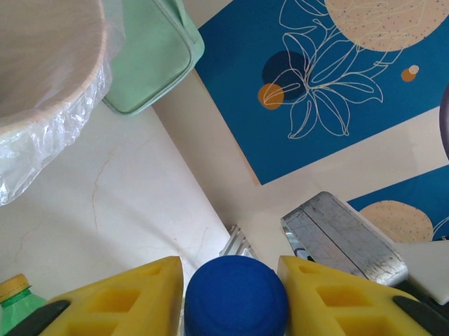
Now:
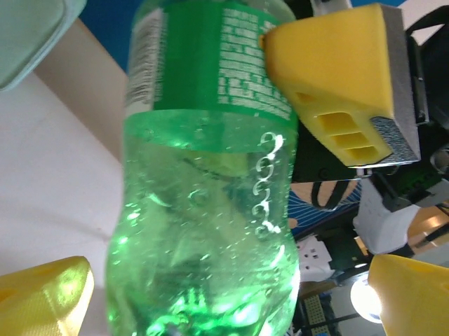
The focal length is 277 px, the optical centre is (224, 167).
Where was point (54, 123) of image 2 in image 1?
[156, 144]
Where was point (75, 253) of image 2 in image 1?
[156, 256]
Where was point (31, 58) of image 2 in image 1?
[155, 95]
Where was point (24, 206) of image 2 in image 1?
[128, 210]
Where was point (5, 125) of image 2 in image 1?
[125, 142]
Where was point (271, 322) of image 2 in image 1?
out of view
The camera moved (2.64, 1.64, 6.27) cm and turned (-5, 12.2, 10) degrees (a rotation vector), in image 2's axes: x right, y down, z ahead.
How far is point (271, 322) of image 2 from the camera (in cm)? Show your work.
Match in image 1: out of view, so can't triangulate
Depth ≈ 7.3 cm
